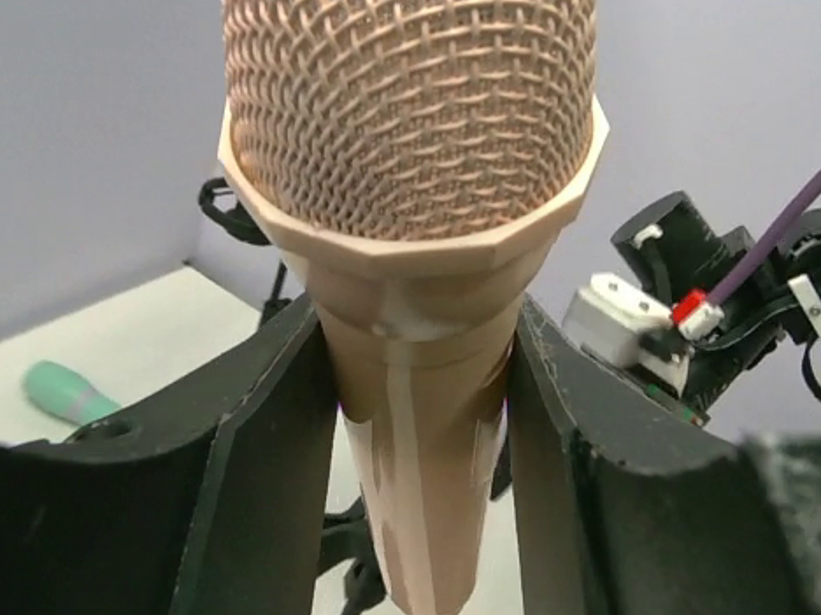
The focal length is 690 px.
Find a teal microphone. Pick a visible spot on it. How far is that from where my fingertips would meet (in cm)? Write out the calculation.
Where the fingertips would meet: pixel (422, 302), depth ≈ 14.9 cm
Teal microphone: pixel (65, 395), depth ≈ 69.7 cm
Forward = object depth - fingertip depth = 69.7 - 14.9 = 54.8 cm
Right of the fingertips ≈ -38.2 cm
Down from the fingertips ≈ 15.8 cm
Straight-line distance = √(forward² + right² + down²) = √(54.8² + (-38.2)² + 15.8²) = 68.6 cm
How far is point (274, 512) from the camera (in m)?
0.090
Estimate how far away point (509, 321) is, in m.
0.106
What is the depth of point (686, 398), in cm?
39.3
